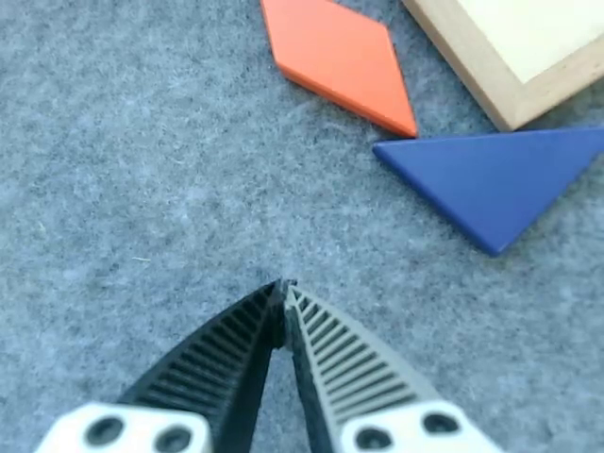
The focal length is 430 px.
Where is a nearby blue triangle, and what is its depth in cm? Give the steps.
Pixel: (499, 185)
Edges: (488, 134), (496, 254)
Size in the image = √((496 - 488)² + (254 - 134)²) = 120 px
Real size ≈ 3.4 cm
Distance from the camera = focal length · real size / size in the image = 430 · 3.4 / 120 = 12.2 cm
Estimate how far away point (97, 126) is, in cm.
15.3
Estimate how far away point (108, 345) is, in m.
0.146
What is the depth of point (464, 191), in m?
0.121
